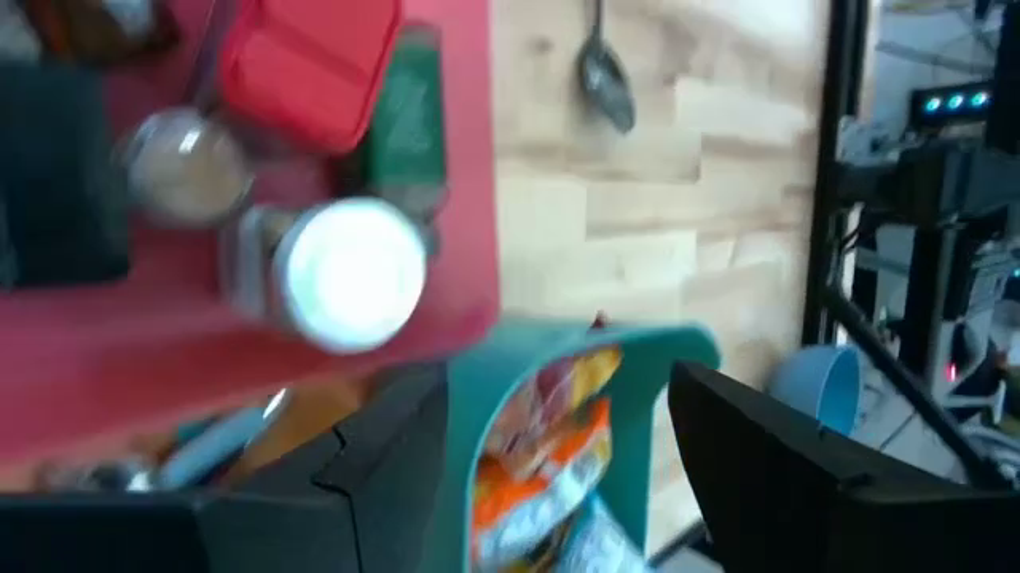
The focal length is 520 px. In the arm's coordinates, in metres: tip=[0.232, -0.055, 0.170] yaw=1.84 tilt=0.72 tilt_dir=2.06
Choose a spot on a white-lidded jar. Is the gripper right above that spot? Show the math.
White-lidded jar: at (353, 274)
Where the gripper would land: (388, 312)
Gap right in the image ~ -0.012 m
Gap up in the image ~ 0.015 m
Image right, in the arm's axes = (cos(yaw), sin(yaw)) = (cos(1.84), sin(1.84)) = (-0.266, 0.964)
Image up, in the arm's axes = (-sin(yaw), cos(yaw)) = (-0.964, -0.266)
Move = gap right * image right + gap up * image up = -0.012 * (-0.266, 0.964) + 0.015 * (-0.964, -0.266) = (-0.011, -0.016) m
Target = tip + move = (0.232, -0.055) + (-0.011, -0.016) = (0.221, -0.071) m
Length of the move = sqrt((-0.011)**2 + (-0.016)**2) = 0.019 m
Lined up (within 0.02 m)? 0.019 < 0.02, so yes
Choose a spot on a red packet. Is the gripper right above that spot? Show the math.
Red packet: at (303, 64)
Where the gripper would land: (388, 312)
Gap right in the image ~ -0.012 m
Gap up in the image ~ 0.079 m
Image right, in the arm's axes = (cos(yaw), sin(yaw)) = (cos(1.84), sin(1.84)) = (-0.266, 0.964)
Image up, in the arm's axes = (-sin(yaw), cos(yaw)) = (-0.964, -0.266)
Move = gap right * image right + gap up * image up = -0.012 * (-0.266, 0.964) + 0.079 * (-0.964, -0.266) = (-0.073, -0.033) m
Target = tip + move = (0.232, -0.055) + (-0.073, -0.033) = (0.159, -0.088) m
Length of the move = sqrt((-0.073)**2 + (-0.033)**2) = 0.080 m
Lined up (within 0.02 m)? 0.080 >= 0.02, so no
